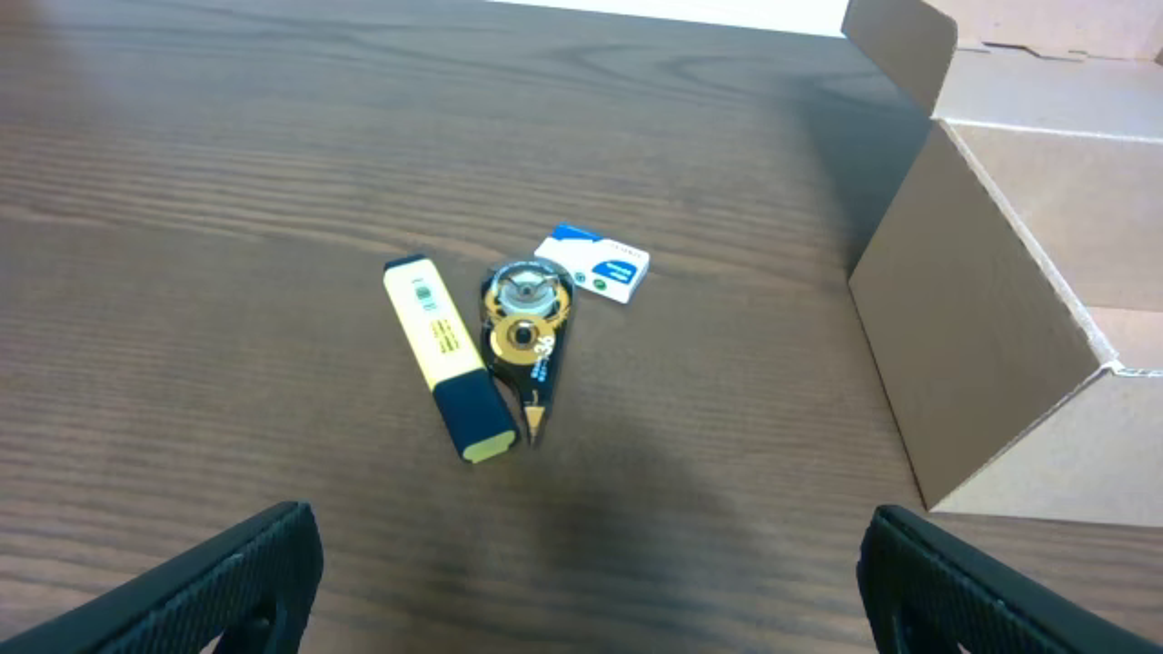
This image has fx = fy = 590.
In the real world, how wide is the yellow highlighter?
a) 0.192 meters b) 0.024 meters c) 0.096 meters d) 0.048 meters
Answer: b
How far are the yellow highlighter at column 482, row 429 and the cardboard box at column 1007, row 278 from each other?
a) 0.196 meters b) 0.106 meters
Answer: a
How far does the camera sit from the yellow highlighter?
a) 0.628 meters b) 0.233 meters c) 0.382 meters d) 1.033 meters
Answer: b
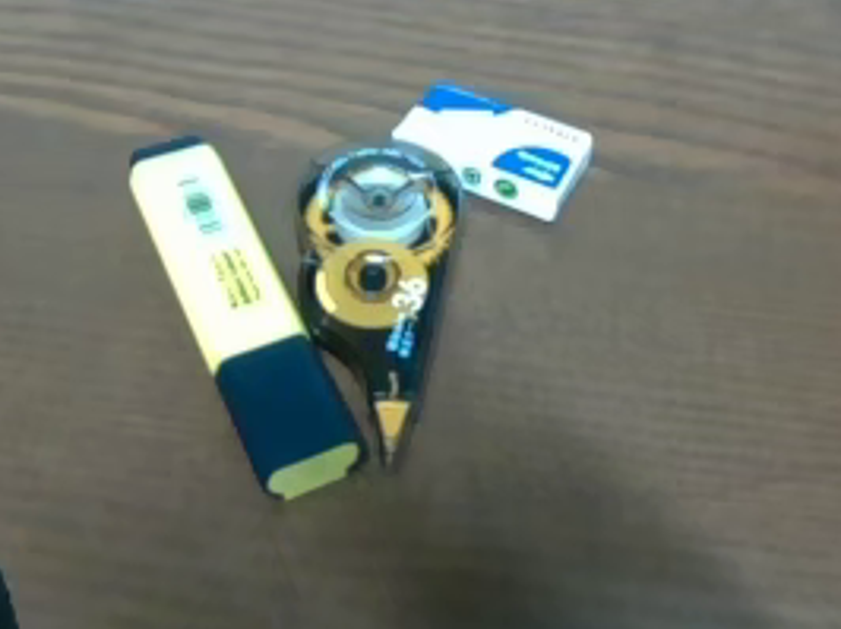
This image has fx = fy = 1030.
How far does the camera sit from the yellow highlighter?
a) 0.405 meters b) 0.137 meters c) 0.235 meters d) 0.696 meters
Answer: c
